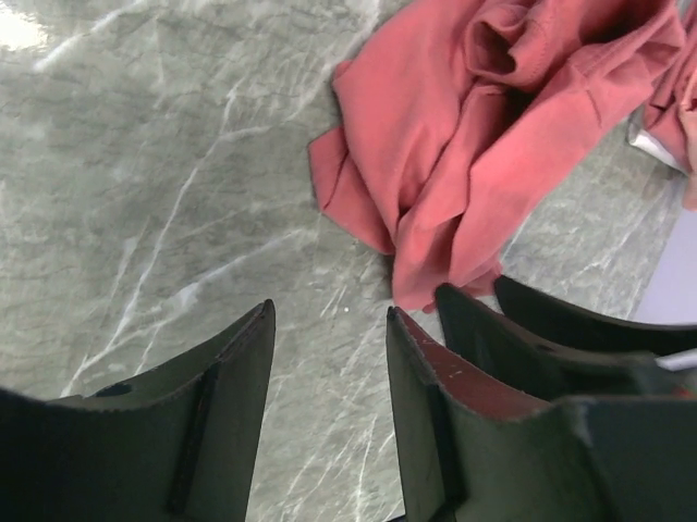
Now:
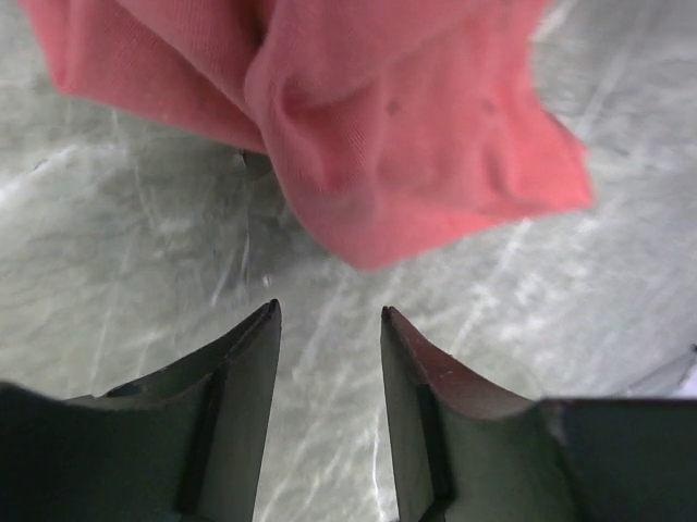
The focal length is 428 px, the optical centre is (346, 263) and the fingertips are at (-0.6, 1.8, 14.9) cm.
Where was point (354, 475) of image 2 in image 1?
[350, 470]
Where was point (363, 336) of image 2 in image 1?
[380, 357]
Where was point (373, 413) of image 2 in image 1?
[372, 418]
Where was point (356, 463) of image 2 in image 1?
[354, 459]
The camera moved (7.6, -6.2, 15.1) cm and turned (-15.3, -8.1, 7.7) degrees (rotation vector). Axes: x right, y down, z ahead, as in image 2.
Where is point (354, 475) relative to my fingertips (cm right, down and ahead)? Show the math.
In image 1: (350, 470)
Lens distortion: small
Without the rotation = (350, 470) rotated by (15.3, 8.1, -7.7) degrees = (427, 338)
Parallax in y = 338 − 475 = -137 px
Pixels from centre = 338 − 263 = 75 px
Depth = (focal length × move down − pixels from centre × move ahead) ÷ parallax = (428 × (-6.2) − 75 × 15.1) ÷ (-137) = (-2653.6 − 1132.5) ÷ (-137) = -3786.1 ÷ (-137) = 27.6 cm
Right of the camera = (x − centre x) × depth ÷ focal length = (354 − 346) × 27.6 ÷ 428 = 0.5 cm
Down from the camera = (y − centre y) × depth ÷ focal length = (475 − 263) × 27.6 ÷ 428 = 13.7 cm
Offset = (right, down, depth) − fingertips = (0.5, 13.7, 27.6) − (-0.6, 1.8, 14.9) = (1.1, 11.9, 12.7) cm
Would closing now pinch that exact spot? no
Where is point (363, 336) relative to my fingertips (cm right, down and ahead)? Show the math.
In image 1: (380, 357)
Lens distortion: small
Without the rotation = (380, 357) rotated by (15.3, 8.1, -7.7) degrees = (446, 233)
Parallax in y = 233 − 336 = -103 px
Pixels from centre = 233 − 263 = -30 px
Depth = (focal length × move down − pixels from centre × move ahead) ÷ parallax = (428 × (-6.2) − (-30) × 15.1) ÷ (-103) = (-2653.6 − (-453)) ÷ (-103) = -2200.6 ÷ (-103) = 21.4 cm
Right of the camera = (x − centre x) × depth ÷ focal length = (363 − 346) × 21.4 ÷ 428 = 0.8 cm
Down from the camera = (y − centre y) × depth ÷ focal length = (336 − 263) × 21.4 ÷ 428 = 3.6 cm
Offset = (right, down, depth) − fingertips = (0.8, 3.6, 21.4) − (-0.6, 1.8, 14.9) = (1.4, 1.8, 6.5) cm
Would closing now pinch that exact spot? no
